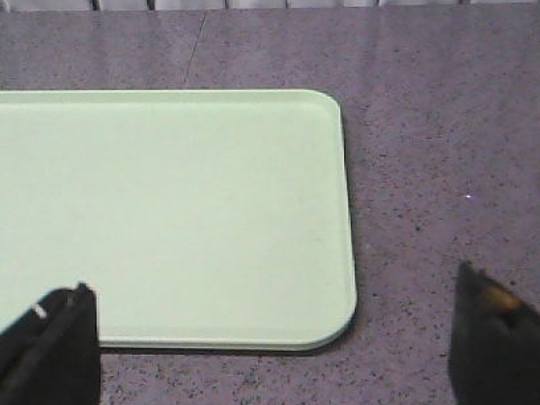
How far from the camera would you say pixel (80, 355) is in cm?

Around 10.8cm.

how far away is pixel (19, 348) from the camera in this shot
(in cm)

Around 9.1cm.

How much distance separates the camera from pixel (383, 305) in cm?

Around 38.4cm.

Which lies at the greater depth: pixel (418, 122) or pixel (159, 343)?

Pixel (418, 122).

